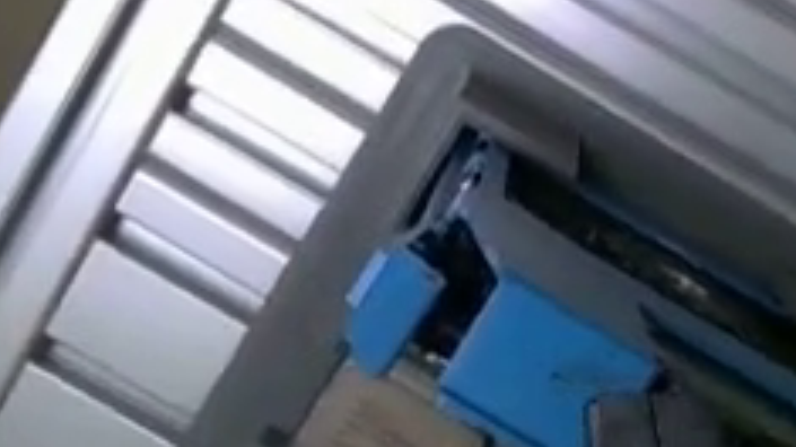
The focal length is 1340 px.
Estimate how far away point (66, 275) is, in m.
0.359
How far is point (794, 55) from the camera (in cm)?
34.7
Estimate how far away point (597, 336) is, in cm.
19.1
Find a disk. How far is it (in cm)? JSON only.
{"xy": [543, 357], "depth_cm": 19.0}
